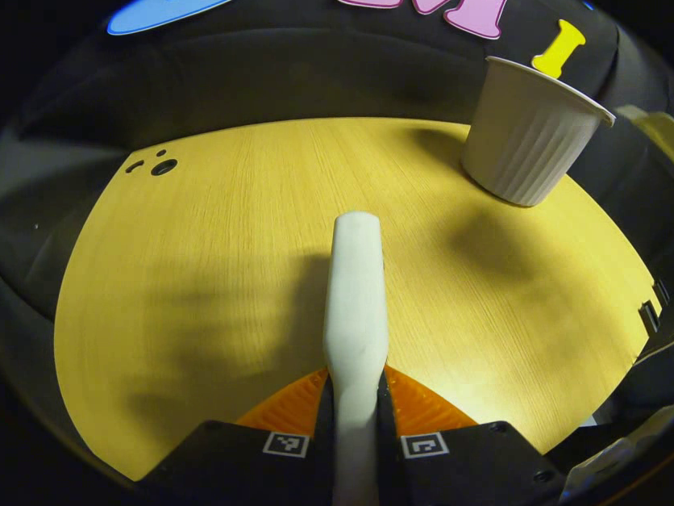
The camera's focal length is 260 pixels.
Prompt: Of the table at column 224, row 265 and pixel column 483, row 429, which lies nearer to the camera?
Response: Pixel column 483, row 429 is the nearer one.

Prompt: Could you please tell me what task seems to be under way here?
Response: The gripper seems to be handling a long white object above a table, though the exact goal isn't clear.

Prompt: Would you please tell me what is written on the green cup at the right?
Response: The cup at the right is white rather than green, and no writing is visible on it.

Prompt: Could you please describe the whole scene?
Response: A gripper with orange fingers and black-and-white square markers is at the bottom of a wide-angle view, with a long white object between its fingers. Beyond it is a yellowish wood-grain tabletop with a ridged white cup towards the right. Behind the table is a dark surface with colourful letter-like shapes in blue, pink and yellow.

